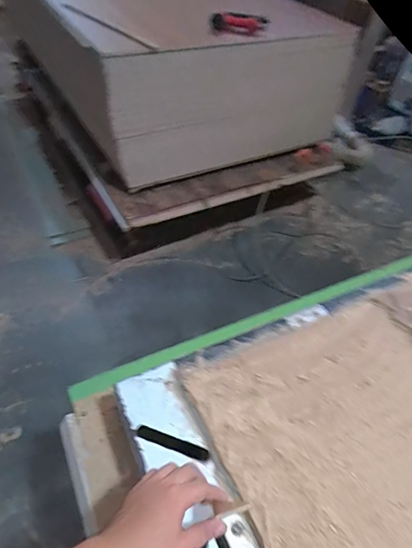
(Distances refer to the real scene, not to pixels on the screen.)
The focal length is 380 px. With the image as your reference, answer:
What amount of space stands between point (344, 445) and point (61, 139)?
1.939 meters

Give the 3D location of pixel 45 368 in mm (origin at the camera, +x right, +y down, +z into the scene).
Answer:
(-679, 398, 1608)

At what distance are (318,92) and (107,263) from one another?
1.420m

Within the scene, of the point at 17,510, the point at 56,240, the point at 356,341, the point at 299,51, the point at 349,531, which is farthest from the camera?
the point at 56,240

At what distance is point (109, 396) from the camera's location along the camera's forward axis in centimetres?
78.3

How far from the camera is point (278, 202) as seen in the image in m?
2.330

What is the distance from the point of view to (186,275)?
2.111m

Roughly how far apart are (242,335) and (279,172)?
136.5 cm

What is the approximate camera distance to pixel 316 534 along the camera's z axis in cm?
53.8

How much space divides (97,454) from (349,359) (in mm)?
511

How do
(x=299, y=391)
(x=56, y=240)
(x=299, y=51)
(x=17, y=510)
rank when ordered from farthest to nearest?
1. (x=56, y=240)
2. (x=299, y=51)
3. (x=17, y=510)
4. (x=299, y=391)

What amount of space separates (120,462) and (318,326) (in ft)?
1.525

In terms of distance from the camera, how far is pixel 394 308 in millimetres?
817

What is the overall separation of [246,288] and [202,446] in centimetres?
152.7

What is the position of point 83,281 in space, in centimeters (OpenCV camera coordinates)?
(-62.0, 3.8, 192.9)

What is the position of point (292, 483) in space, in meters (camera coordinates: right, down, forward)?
(0.131, 0.319, 0.577)

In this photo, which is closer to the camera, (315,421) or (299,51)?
(315,421)

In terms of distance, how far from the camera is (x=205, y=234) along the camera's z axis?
2199mm

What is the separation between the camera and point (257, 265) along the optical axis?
2131 millimetres

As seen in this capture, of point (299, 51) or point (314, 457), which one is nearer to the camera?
point (314, 457)

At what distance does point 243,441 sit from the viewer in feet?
1.981

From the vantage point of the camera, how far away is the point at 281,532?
21.17 inches

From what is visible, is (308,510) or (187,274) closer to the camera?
(308,510)
